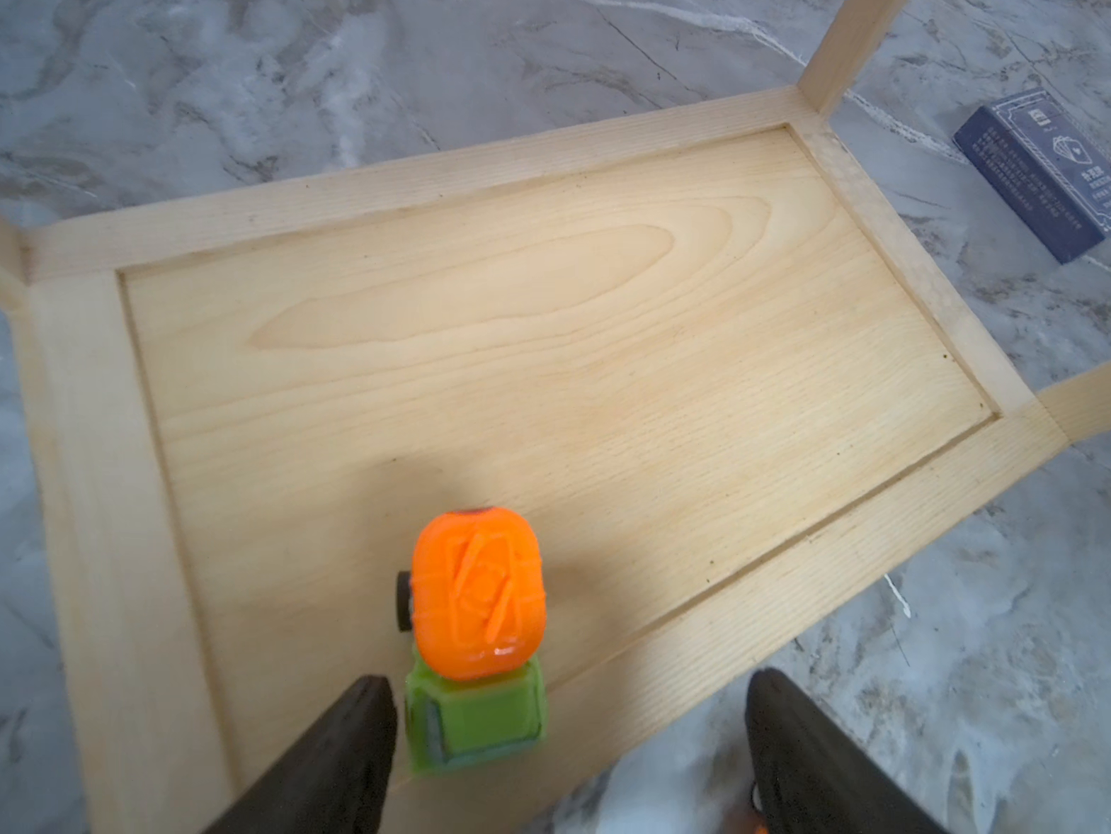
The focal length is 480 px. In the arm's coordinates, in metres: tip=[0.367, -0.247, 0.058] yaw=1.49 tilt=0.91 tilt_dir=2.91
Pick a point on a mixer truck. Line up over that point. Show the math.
Mixer truck: at (474, 617)
Spot straight below the gripper: (548, 688)
Offset right in the picture ≈ -0.020 m
Offset up in the picture ≈ 0.012 m
Picture right, in the arm's axes = (cos(yaw), sin(yaw)) = (cos(1.49), sin(1.49)) = (0.081, 0.997)
Picture up, in the arm's axes = (-sin(yaw), cos(yaw)) = (-0.997, 0.081)
Move = offset right × picture right + offset up × picture up = -0.020 × (0.081, 0.997) + 0.012 × (-0.997, 0.081) = (-0.014, -0.019) m
New position = tip + move = (0.367, -0.247) + (-0.014, -0.019) = (0.353, -0.266) m
Length of the move = √((-0.014)² + (-0.019)²) = 0.024 m
Lined up before moving (within 0.02 m)? 0.024 ≥ 0.02, so no
